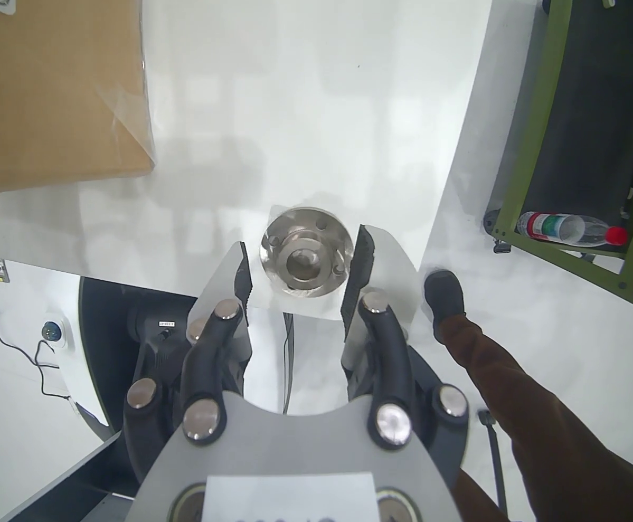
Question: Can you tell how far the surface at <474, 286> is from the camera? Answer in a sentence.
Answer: It's about 79.3cm away.

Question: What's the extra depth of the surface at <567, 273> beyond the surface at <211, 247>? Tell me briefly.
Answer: 62.0cm farther.

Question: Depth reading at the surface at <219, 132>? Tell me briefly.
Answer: About 14.1cm.

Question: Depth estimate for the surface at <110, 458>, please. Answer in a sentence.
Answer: It's roughly 52.4cm from the lens.

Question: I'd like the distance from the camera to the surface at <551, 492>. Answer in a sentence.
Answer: That's 34.3cm.

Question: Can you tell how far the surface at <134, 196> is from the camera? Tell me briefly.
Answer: Close to 15.2cm.

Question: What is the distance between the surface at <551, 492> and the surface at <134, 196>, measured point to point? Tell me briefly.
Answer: Looks like 62.3cm.

